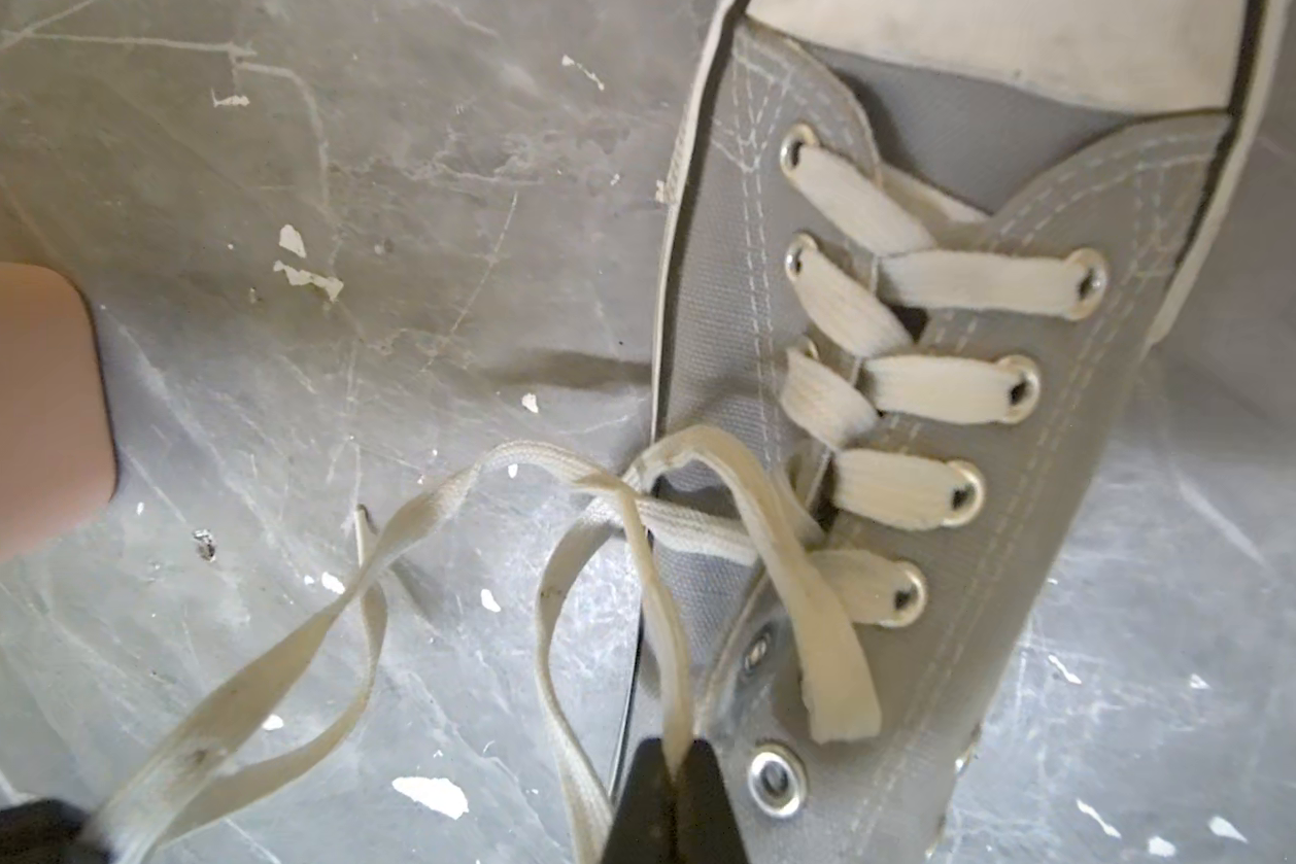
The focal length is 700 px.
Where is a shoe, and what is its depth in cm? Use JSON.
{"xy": [986, 73], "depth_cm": 9.8}
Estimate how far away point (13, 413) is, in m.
0.20
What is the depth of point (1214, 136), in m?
0.10
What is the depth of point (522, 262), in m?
0.17
